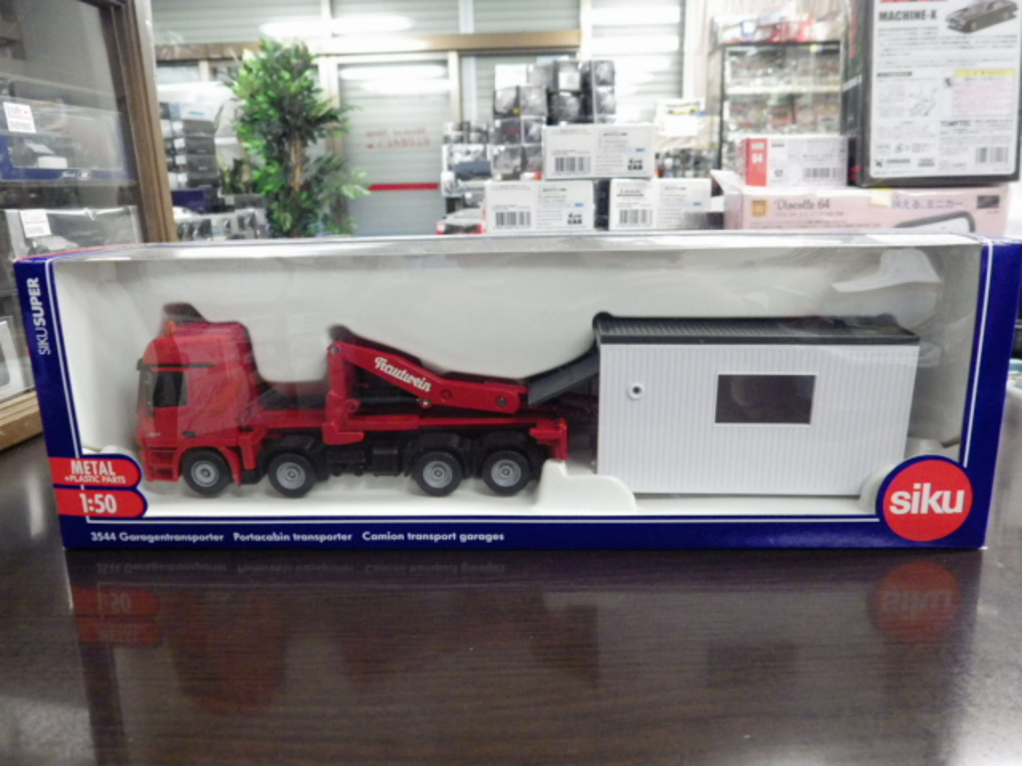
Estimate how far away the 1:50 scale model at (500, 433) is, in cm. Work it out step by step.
Opposite edges: (136, 398), (909, 418)
Physical size ≈ 35.2 cm
Size in pixels = √((909 − 136)² + (418 − 398)²) = 773 px
Focal length ≈ 800 px
Depth = focal length × physical size / size in pixels = 800 × 35.2 / 773 = 36.4 cm
